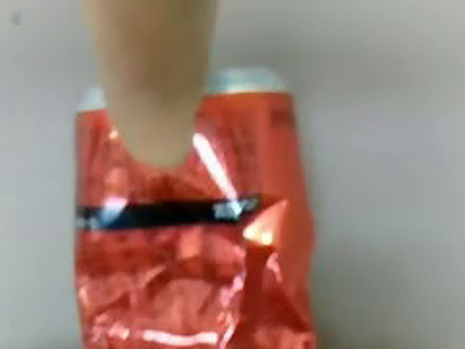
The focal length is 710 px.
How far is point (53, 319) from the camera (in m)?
0.201
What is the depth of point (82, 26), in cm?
19.1
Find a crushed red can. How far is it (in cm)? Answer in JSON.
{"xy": [199, 336], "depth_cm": 15.3}
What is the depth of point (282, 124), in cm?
15.1
